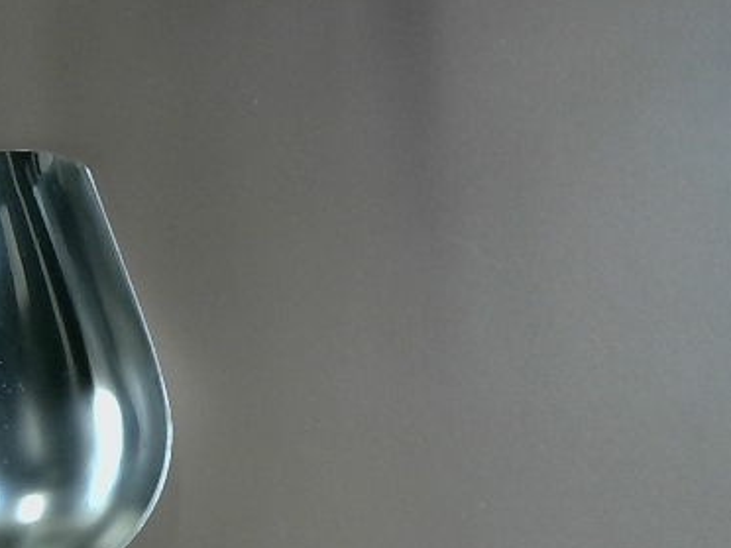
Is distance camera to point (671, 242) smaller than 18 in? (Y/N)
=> Y.
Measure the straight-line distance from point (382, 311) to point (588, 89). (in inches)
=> 4.2 in.
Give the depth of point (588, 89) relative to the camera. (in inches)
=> 13.2 in.
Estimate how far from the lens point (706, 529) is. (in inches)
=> 12.5 in.
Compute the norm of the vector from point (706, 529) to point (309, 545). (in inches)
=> 5.3 in.
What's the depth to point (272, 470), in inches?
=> 12.1 in.
